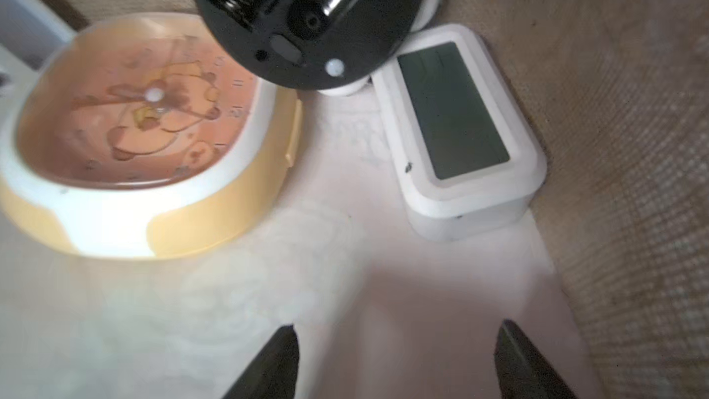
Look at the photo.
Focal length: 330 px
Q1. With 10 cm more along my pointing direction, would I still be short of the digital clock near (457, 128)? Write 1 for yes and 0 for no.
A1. 0

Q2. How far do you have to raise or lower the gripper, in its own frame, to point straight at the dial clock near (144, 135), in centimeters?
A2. up by 3.8 cm

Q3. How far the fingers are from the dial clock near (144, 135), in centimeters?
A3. 12.3 cm

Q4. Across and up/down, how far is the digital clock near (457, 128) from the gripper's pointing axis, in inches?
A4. right by 1.1 in; up by 1.6 in

